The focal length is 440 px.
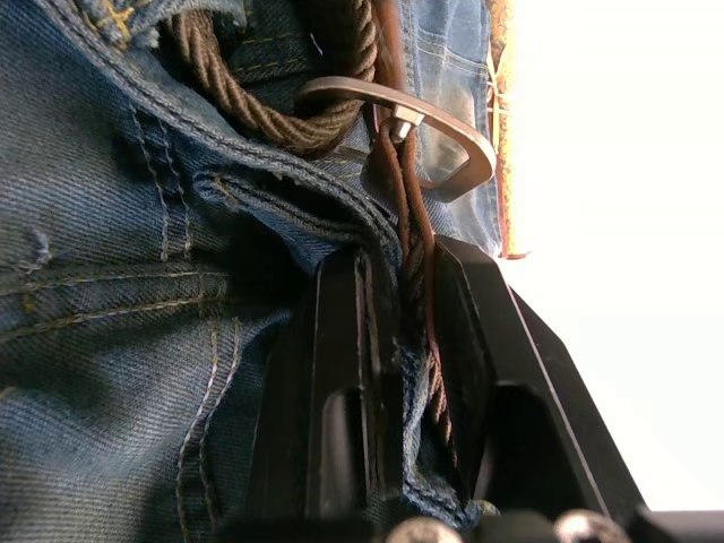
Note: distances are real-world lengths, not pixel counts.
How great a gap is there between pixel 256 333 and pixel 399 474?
0.045 metres

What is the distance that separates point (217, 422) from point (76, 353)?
0.033 metres

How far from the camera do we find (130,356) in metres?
0.075

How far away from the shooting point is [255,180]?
8.1cm

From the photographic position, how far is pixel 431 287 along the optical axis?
0.282 feet

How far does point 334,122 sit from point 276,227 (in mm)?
24

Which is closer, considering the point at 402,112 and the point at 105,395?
the point at 105,395

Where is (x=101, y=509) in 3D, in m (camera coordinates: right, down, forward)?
(-0.044, 0.042, 0.074)

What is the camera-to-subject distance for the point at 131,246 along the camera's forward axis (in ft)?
0.269

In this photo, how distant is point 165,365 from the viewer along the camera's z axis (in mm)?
79

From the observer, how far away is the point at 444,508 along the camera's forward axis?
7.8 cm

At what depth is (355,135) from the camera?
0.097 m

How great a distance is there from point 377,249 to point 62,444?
2.35 inches

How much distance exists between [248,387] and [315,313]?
0.122ft

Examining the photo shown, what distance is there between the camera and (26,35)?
0.067 metres

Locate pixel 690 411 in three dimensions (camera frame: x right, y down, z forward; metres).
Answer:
(0.417, 0.190, 0.552)

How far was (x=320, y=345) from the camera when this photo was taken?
0.064m

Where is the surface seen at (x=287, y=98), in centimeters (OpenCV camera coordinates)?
(-1.6, -3.6, 9.7)
